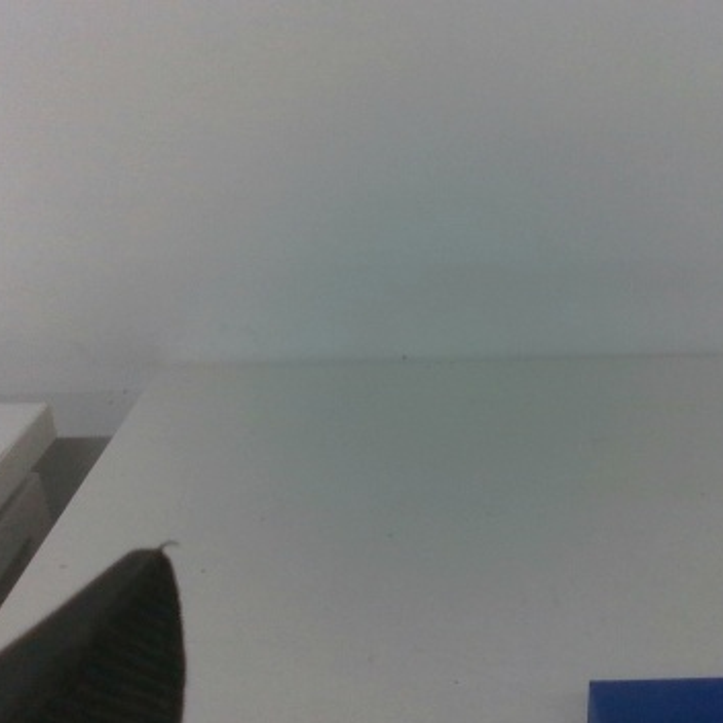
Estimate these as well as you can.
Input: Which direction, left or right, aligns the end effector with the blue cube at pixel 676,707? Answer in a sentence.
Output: That's right.
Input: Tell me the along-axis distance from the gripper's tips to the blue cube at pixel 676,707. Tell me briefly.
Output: Roughly 14.1 cm ahead of the tips.
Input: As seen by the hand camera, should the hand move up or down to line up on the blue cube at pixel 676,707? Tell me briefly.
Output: Looks like down.
